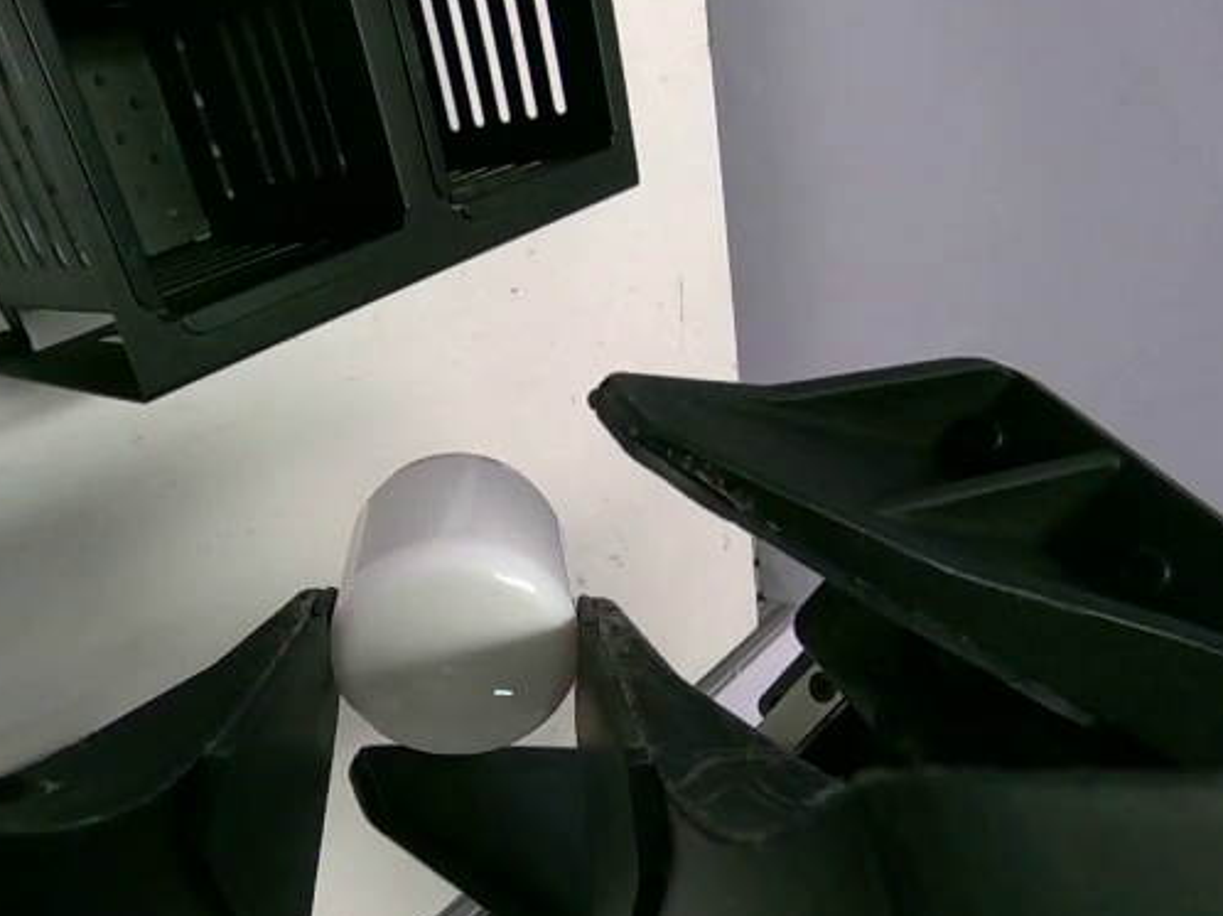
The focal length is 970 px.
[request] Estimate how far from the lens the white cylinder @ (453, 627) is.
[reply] 5.2 inches
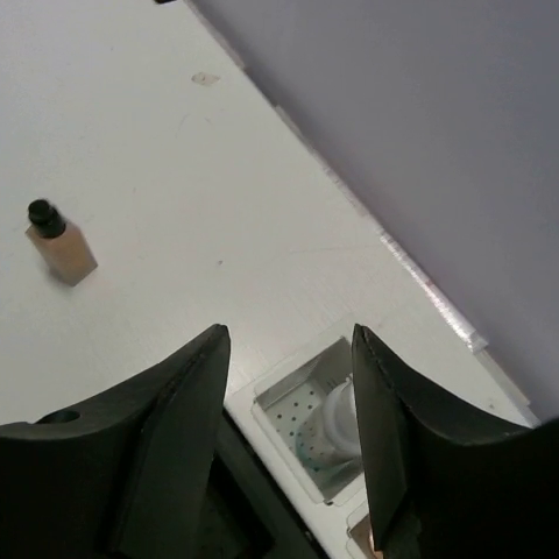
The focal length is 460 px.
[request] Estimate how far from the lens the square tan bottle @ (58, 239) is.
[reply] 14.6 inches
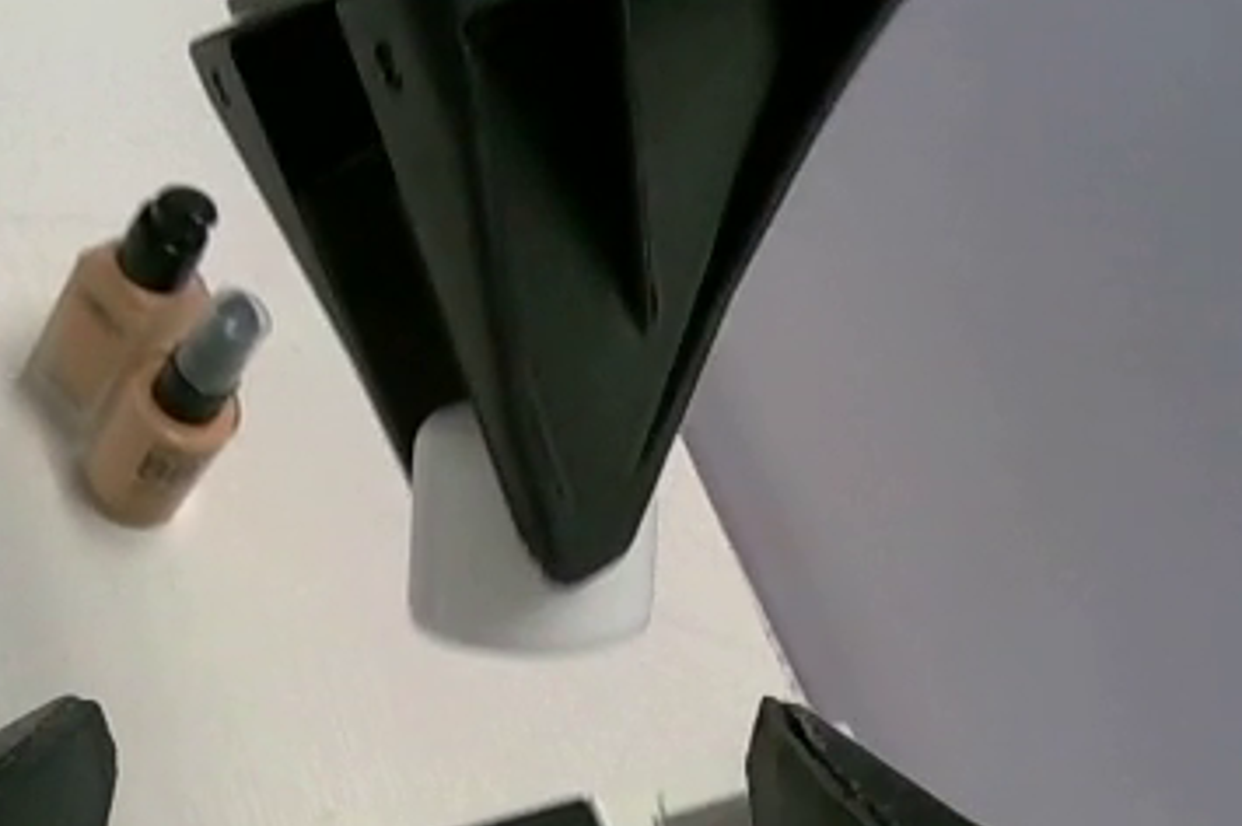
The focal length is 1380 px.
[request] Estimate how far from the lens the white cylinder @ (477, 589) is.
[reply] 7.4 inches
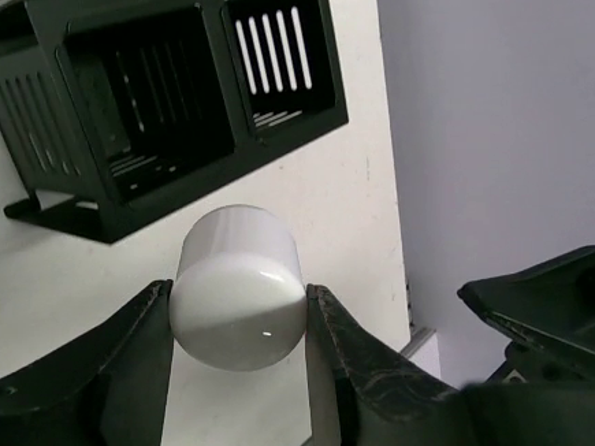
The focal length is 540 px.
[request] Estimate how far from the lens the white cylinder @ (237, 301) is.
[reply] 5.2 inches
